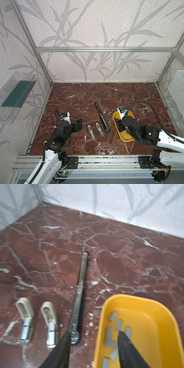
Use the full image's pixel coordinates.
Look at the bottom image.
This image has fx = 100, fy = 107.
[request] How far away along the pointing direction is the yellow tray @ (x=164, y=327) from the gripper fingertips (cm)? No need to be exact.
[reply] About 11 cm, forward only.
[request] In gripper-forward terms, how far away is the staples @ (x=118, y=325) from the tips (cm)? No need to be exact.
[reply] 13 cm along the approach axis.
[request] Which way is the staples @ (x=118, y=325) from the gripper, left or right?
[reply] Easy: right.
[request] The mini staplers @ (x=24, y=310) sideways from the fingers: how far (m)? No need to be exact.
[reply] Approximately 0.18 m to the left.
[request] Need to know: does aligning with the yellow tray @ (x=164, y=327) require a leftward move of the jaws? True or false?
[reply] False.
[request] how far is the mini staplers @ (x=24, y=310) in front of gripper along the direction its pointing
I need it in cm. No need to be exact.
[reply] 15 cm or so.
